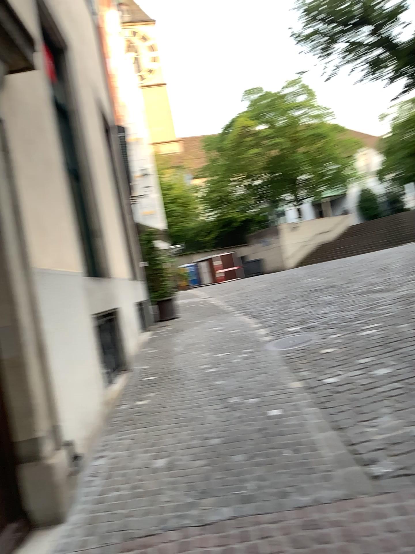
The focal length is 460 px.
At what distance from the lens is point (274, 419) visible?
3625 mm

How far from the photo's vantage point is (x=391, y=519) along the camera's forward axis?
7.19 ft

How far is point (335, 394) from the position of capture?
12.9 ft

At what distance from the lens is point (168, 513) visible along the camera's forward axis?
261 centimetres

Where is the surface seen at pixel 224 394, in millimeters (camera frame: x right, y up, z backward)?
(159, -1144, -4469)

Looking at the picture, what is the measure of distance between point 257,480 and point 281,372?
83.6 inches

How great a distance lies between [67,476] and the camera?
2.81 meters

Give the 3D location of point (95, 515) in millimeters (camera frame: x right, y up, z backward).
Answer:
(-668, -1412, -2727)

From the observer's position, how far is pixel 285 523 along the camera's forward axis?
231cm

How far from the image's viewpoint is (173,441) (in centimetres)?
357

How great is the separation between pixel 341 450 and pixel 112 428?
6.84 ft

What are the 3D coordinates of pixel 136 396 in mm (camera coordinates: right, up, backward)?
(-778, -1300, -4988)

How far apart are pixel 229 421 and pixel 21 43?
10.3ft

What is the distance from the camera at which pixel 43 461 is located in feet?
8.94

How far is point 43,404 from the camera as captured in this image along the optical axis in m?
2.84
